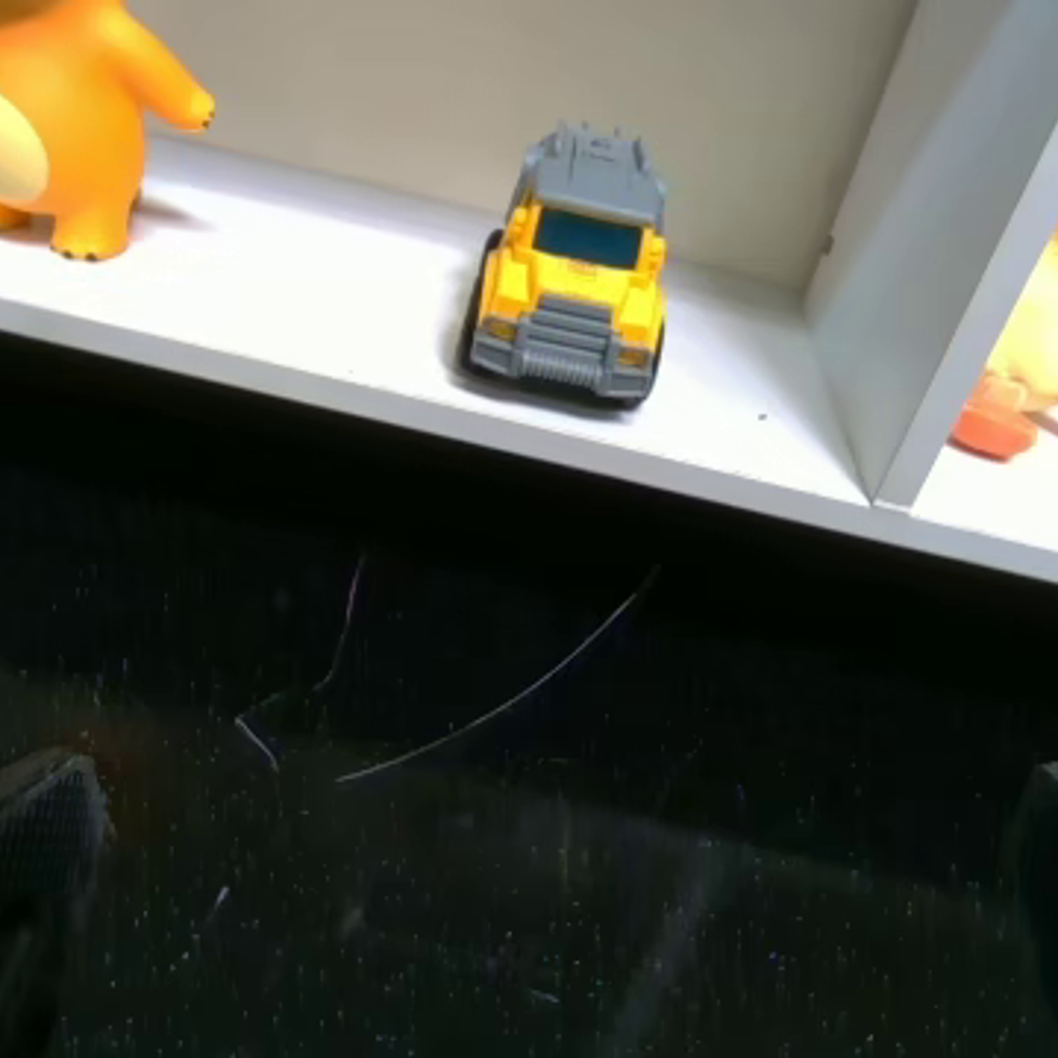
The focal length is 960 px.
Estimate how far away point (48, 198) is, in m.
0.316
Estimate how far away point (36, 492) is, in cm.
37.2
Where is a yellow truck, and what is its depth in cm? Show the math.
Pixel: (562, 327)
Edge pixels: (489, 242), (659, 277)
Size in pixels = sqrt((659 - 489)^2 + (277 - 242)^2) = 174 px
Real size ≈ 5.5 cm
Depth = focal length * real size / size in pixels = 960 * 5.5 / 174 = 30.3 cm
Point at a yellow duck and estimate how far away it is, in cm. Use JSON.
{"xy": [1053, 351], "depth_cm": 34.5}
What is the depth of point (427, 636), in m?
0.347
